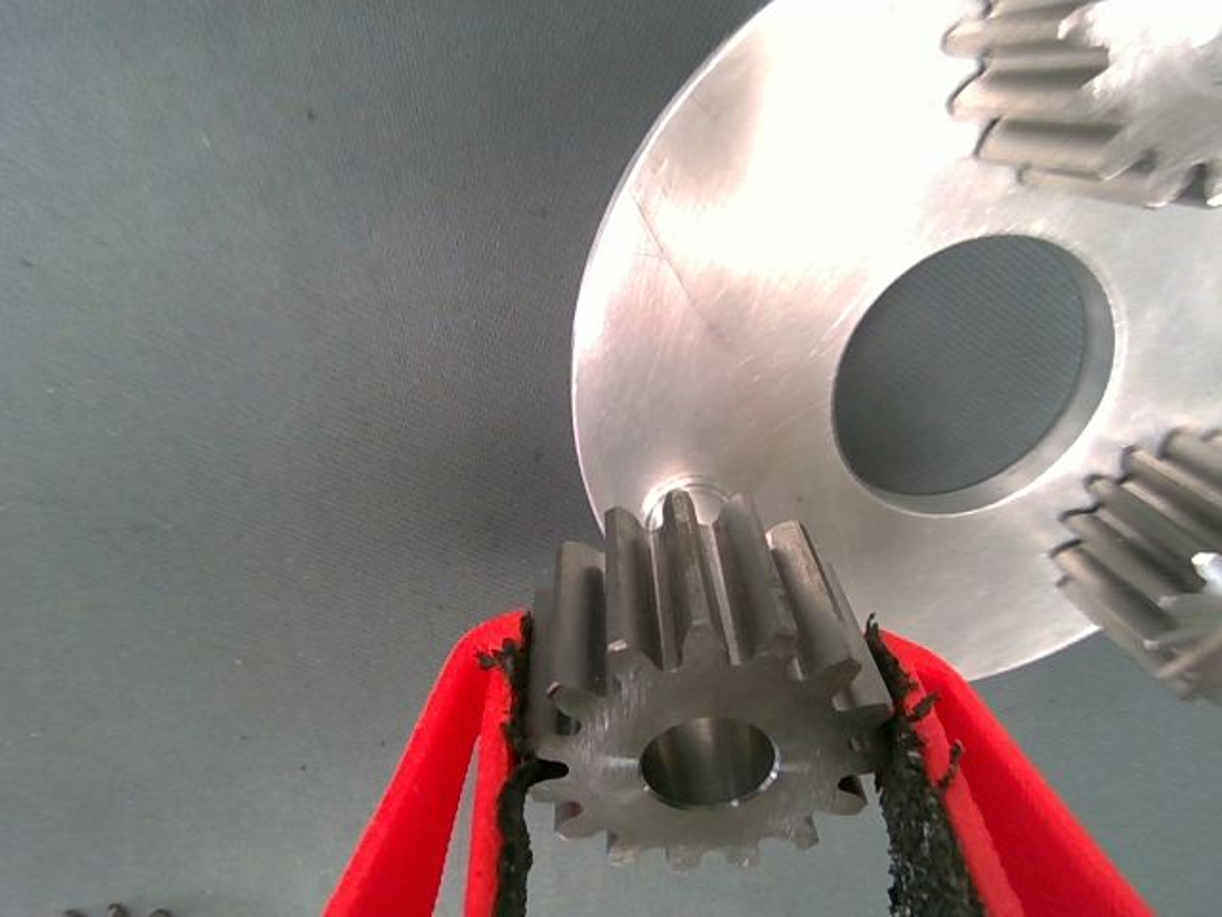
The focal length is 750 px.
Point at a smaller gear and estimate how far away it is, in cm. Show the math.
Position in the image: (711, 702)
Edges: (532, 672), (886, 690)
Size in pixels = √((886 − 532)² + (690 − 672)²) = 354 px
True size ≈ 3.9 cm
Depth = focal length × true size / size in pixels = 750 × 3.9 / 354 = 8.3 cm
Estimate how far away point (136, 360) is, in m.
0.120
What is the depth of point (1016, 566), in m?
0.150
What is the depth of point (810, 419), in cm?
13.0
